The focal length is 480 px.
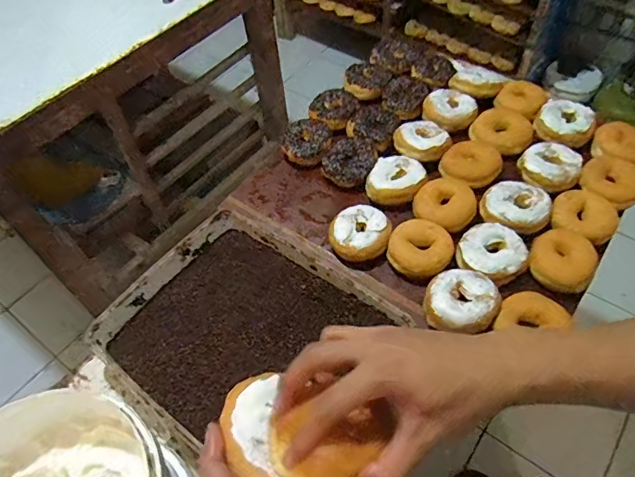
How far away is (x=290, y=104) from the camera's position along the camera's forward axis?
8.499 feet

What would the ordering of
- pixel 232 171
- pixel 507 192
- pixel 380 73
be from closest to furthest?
pixel 507 192 → pixel 380 73 → pixel 232 171

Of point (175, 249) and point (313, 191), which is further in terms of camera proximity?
point (313, 191)

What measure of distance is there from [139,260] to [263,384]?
4.527 ft

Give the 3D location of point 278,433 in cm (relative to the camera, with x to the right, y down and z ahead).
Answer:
(-2.8, 13.7, 33.7)

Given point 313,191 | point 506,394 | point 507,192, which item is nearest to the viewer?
point 506,394

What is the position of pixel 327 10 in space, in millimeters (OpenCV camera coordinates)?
(52, -1196, 2508)

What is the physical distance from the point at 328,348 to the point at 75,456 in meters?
0.357

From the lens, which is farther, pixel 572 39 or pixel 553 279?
pixel 572 39

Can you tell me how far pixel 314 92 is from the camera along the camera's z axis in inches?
101.82

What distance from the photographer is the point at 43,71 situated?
1.867 m

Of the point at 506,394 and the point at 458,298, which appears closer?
the point at 506,394

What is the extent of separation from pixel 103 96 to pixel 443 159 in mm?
996

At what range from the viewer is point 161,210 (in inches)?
64.02

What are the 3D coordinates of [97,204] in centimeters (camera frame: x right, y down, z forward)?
(-68.6, -10.4, 148.5)

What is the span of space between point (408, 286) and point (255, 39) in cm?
123.8

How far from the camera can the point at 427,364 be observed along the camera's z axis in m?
0.312

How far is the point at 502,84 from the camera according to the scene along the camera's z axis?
0.947 metres

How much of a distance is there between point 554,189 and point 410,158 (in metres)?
0.242

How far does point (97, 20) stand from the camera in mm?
1860

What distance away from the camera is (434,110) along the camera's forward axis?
918mm

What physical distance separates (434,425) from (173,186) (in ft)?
4.937

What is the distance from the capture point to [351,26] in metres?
2.472
